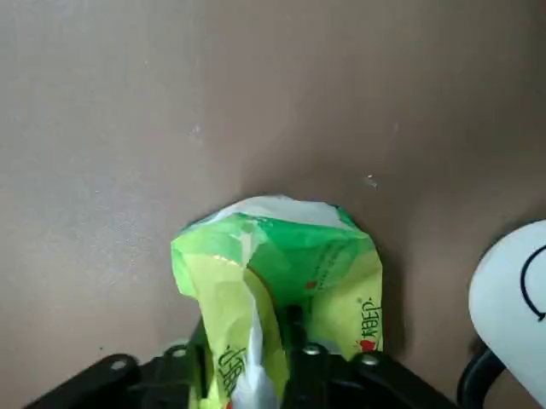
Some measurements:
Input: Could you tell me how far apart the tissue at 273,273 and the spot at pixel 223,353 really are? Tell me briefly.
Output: Close to 34 mm.
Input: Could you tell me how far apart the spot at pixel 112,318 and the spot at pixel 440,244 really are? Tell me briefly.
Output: Close to 199 mm.
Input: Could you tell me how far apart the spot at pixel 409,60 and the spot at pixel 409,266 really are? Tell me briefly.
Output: Close to 109 mm.
